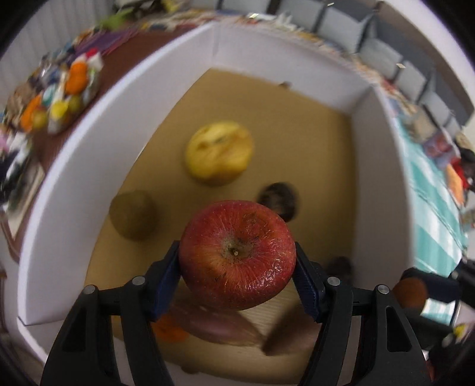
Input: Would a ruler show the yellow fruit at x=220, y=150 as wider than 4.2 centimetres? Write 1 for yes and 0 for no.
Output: 1
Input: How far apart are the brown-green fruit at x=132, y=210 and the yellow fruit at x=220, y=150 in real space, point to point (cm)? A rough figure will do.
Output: 9 centimetres
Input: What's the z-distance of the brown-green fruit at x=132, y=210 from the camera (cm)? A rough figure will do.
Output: 14 centimetres
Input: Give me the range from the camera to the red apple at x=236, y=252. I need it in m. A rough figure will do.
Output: 0.09 metres
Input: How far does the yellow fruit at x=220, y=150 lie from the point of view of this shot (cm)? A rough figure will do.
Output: 16 centimetres
